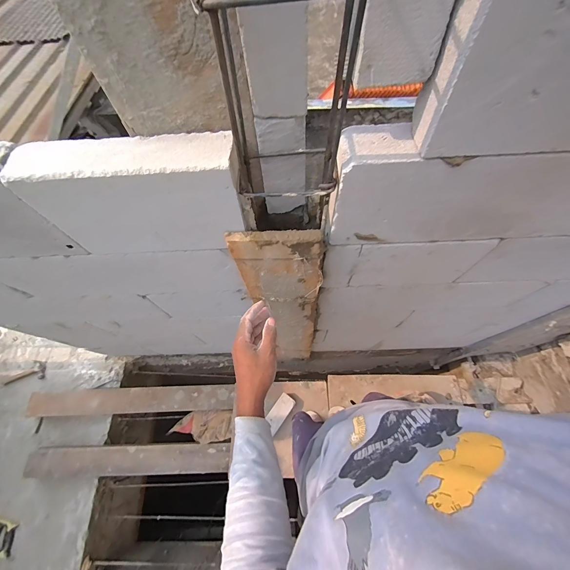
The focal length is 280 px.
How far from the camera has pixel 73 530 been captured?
122.9 centimetres

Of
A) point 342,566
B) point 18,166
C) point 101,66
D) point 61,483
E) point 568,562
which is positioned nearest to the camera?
point 568,562

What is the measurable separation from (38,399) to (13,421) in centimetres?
12.5

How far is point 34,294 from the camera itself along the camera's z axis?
0.737m

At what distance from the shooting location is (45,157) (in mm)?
398

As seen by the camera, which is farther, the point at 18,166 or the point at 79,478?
the point at 79,478

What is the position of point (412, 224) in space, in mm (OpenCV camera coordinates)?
(227, -109, 506)

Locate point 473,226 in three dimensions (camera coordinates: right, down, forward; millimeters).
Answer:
(338, -106, 508)

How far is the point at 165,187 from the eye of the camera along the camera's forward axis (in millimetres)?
402

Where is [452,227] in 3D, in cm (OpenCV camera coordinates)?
(30.2, -10.3, 51.0)

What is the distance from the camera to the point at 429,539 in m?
0.174

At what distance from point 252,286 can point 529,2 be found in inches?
22.31

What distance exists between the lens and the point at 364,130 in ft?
1.286

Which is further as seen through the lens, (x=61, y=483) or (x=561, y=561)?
(x=61, y=483)

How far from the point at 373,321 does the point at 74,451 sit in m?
1.388

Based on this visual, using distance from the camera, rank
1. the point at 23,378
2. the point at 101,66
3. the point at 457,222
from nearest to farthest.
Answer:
the point at 101,66, the point at 457,222, the point at 23,378

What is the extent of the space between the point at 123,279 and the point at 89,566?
134.3 centimetres

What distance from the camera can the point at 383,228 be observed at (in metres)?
0.504

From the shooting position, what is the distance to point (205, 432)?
1301 mm

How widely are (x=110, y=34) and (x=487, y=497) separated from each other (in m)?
0.532

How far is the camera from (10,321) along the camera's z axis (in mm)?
908

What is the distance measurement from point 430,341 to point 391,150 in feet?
3.930

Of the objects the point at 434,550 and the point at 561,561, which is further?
the point at 434,550
